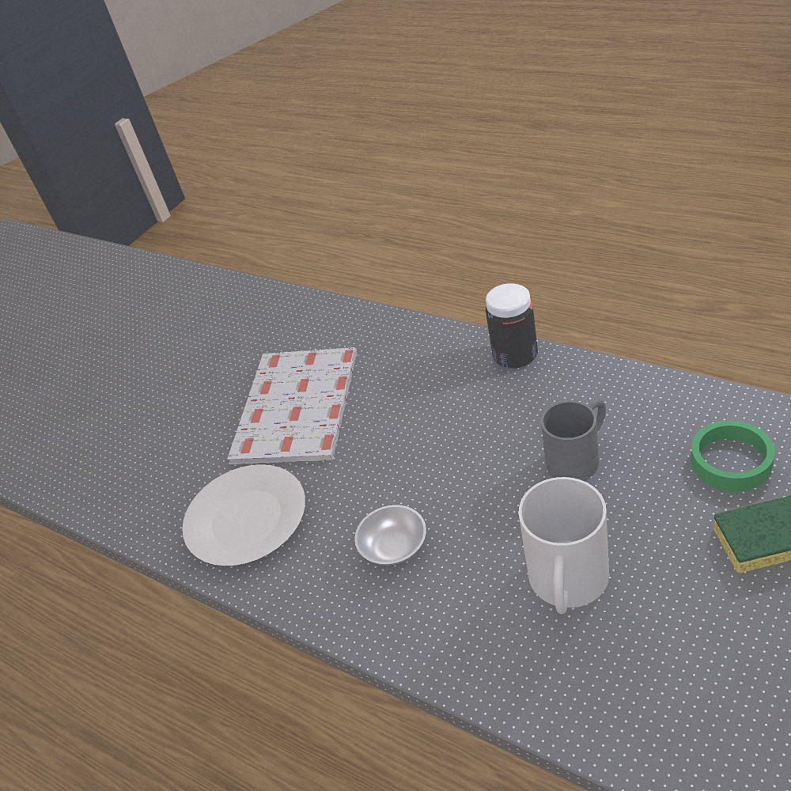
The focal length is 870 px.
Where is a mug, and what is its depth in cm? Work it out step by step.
Pixel: (573, 450)
Edges: (543, 439), (597, 439)
Size in the image = 597 − 543 = 54 px
Physical size ≈ 6.4 cm
Depth = focal length × physical size ÷ size in the image = 870 × 6.4 ÷ 54 = 103.1 cm
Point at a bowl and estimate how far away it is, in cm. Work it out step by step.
Pixel: (390, 535)
Edges: (366, 558), (415, 510)
Size in the image = √((415 − 366)² + (558 − 510)²) = 69 px
Physical size ≈ 8.3 cm
Depth = focal length × physical size ÷ size in the image = 870 × 8.3 ÷ 69 = 104.7 cm
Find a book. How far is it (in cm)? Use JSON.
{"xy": [294, 407], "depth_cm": 126.7}
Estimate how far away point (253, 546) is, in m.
1.10
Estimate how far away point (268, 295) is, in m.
1.50
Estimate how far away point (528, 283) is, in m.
2.58
